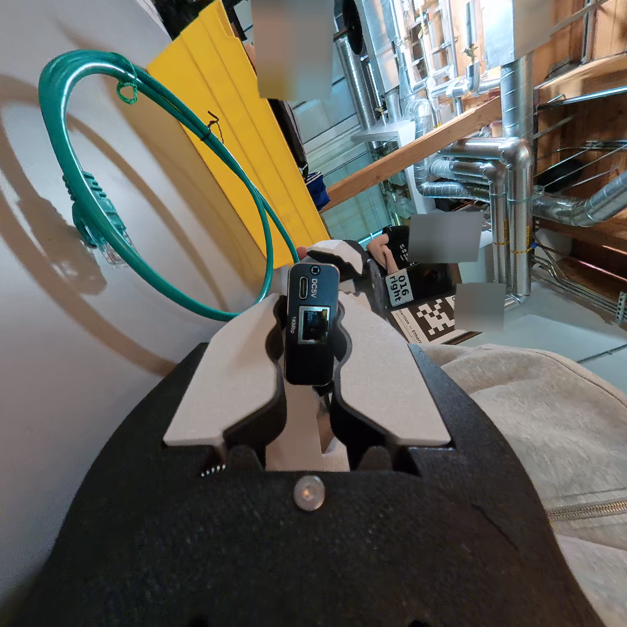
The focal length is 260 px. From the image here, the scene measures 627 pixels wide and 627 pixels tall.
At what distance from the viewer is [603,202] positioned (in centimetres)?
185.6

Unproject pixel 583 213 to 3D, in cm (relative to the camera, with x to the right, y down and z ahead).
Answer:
(207.9, -77.2, 202.9)

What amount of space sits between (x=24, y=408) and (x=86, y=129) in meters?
0.158

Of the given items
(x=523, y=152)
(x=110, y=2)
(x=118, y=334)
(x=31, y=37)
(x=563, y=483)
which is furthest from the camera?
(x=523, y=152)

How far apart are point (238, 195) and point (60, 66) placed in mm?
246

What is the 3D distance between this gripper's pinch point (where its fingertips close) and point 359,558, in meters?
0.114

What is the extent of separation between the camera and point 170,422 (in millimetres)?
67

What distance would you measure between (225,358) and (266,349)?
1.3 centimetres

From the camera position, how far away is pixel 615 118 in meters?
2.228

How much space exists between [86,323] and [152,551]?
8.9 centimetres

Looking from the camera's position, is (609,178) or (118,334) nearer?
(118,334)

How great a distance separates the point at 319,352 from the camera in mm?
113

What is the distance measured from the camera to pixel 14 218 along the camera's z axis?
92 millimetres

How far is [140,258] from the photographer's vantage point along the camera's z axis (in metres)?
0.109

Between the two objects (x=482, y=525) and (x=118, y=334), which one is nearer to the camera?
(x=482, y=525)

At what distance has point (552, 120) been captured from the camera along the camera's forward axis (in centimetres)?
252.3

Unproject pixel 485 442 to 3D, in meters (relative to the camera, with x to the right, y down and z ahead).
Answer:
(0.041, 0.030, 0.062)

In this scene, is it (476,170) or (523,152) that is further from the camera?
(476,170)

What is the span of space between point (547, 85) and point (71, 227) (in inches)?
139.70

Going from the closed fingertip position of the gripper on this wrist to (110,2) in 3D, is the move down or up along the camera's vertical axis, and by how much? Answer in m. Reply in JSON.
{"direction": "up", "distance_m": 0.313}

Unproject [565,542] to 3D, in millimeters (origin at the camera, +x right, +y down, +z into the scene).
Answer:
(213, 194, 223)

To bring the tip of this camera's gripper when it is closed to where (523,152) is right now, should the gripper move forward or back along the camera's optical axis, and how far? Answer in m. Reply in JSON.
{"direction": "forward", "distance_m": 1.931}

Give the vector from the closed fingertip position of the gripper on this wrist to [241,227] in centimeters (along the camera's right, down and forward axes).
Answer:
(-9.7, -10.8, 21.5)

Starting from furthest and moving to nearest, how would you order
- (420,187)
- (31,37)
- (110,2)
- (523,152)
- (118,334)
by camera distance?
(420,187)
(523,152)
(110,2)
(31,37)
(118,334)

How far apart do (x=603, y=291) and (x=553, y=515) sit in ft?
11.530

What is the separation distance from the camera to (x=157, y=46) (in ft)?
1.197

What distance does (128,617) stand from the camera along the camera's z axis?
3.7 cm
